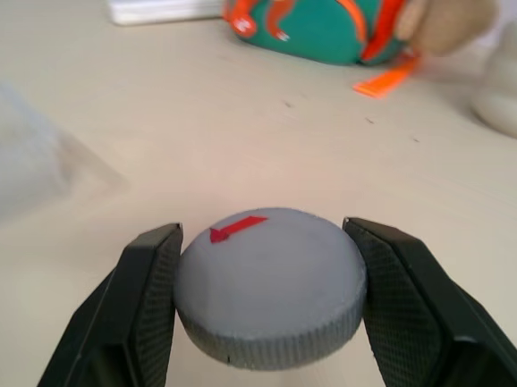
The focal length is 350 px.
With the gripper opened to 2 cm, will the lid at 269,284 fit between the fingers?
No
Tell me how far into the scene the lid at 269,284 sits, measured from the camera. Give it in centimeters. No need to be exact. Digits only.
8
